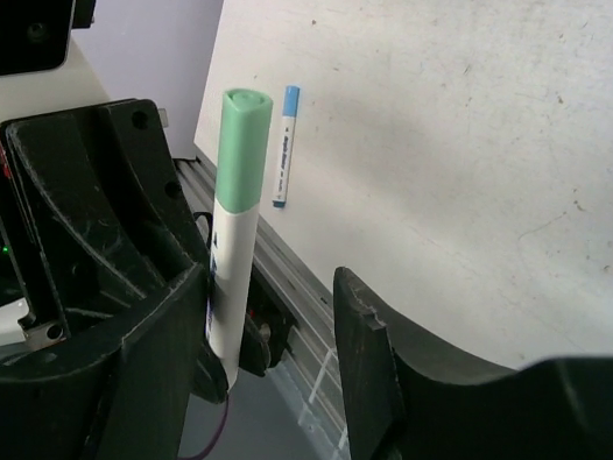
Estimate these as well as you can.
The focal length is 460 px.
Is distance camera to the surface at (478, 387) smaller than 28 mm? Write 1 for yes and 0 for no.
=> 0
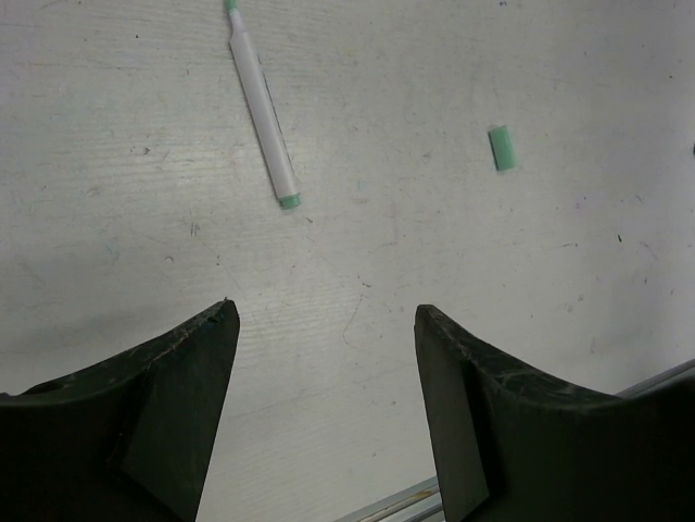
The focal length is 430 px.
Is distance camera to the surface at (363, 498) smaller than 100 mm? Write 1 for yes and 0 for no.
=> 0
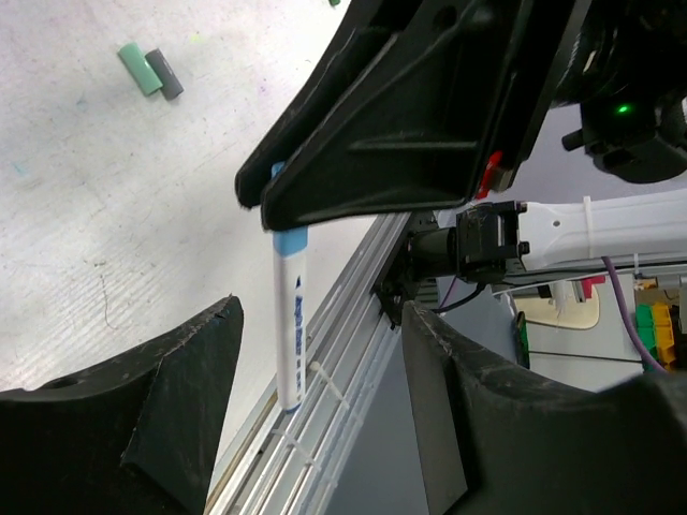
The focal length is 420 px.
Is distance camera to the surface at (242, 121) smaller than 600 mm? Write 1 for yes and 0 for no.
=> 1
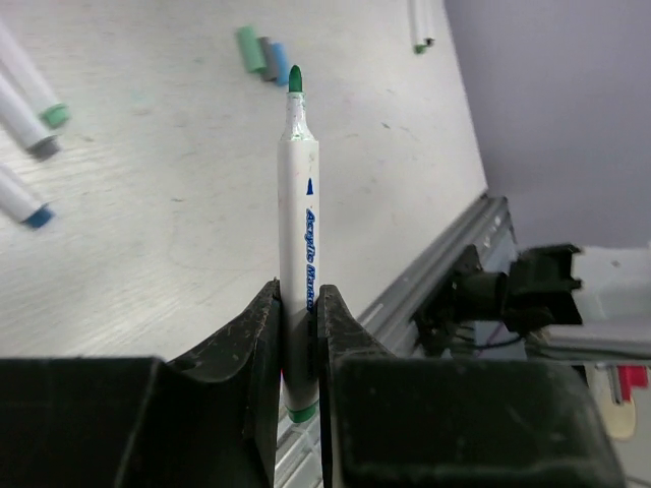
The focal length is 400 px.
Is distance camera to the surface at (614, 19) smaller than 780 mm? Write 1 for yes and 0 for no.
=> 1
